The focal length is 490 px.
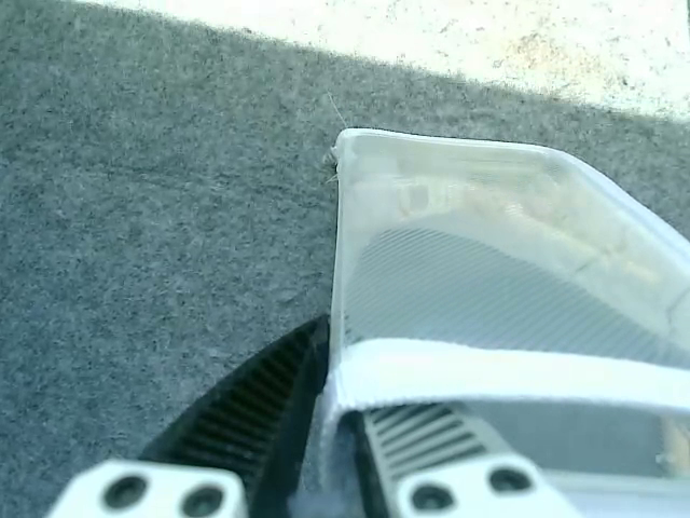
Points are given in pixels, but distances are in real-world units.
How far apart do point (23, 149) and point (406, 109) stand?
223 mm

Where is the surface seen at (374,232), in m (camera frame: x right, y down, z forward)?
(0.016, -0.014, 0.257)

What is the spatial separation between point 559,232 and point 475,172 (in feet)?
0.17

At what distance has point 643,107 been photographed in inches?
10.87

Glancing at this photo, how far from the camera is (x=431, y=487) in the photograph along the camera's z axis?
0.233 feet

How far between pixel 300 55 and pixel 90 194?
145mm

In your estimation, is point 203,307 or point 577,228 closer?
point 577,228

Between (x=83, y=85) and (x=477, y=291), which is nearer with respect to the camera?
(x=477, y=291)

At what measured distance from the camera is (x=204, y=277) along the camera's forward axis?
0.909 feet

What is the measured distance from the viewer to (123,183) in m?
0.28

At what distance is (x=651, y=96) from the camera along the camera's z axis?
0.28 m

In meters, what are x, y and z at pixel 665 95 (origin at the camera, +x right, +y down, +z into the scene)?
(0.183, -0.092, 0.276)

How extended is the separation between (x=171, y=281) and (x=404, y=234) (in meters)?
0.13

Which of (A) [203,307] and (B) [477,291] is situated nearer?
(B) [477,291]

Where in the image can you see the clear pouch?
(485, 271)

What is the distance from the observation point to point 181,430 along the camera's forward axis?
3.48 inches

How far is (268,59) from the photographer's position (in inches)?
11.08

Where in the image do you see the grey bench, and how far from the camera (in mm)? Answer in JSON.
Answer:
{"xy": [141, 216], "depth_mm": 279}

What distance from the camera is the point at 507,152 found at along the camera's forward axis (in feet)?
0.88
